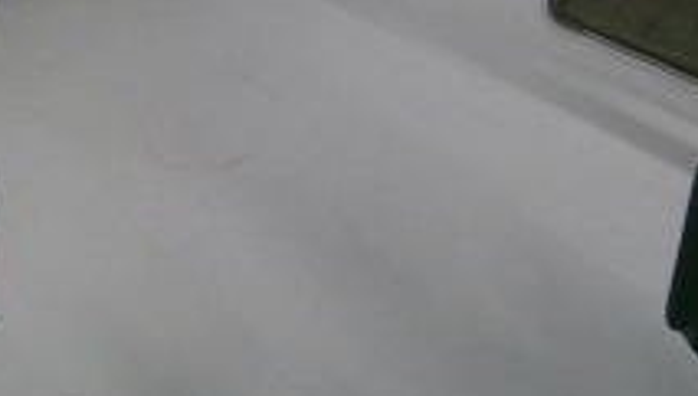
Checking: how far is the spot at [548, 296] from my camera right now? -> Approximately 16.7 cm
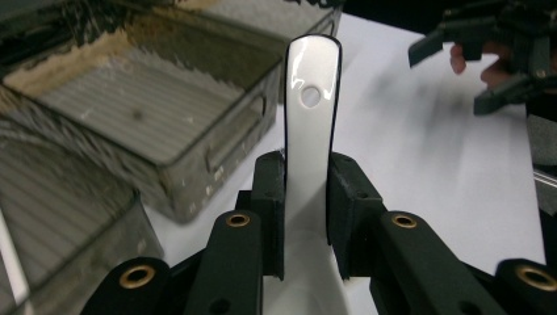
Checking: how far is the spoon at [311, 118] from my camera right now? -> Approximately 9.5 cm
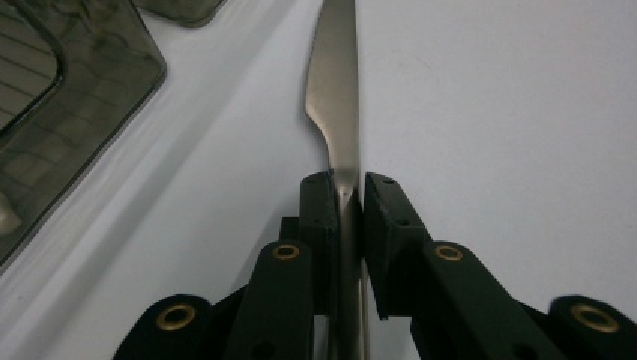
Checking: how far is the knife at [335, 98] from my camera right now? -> Approximately 11.4 cm
